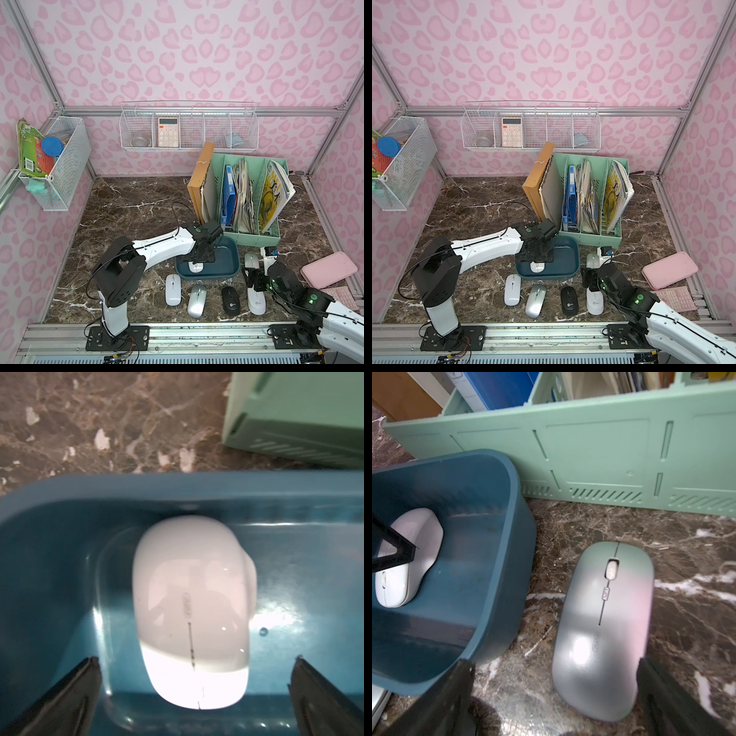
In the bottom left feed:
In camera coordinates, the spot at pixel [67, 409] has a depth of 0.109m.
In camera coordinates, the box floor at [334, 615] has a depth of 0.120m.
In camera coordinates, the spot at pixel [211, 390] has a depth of 0.101m.
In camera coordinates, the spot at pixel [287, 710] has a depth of 0.138m.
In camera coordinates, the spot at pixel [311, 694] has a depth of 0.078m.
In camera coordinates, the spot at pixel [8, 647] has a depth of 0.081m.
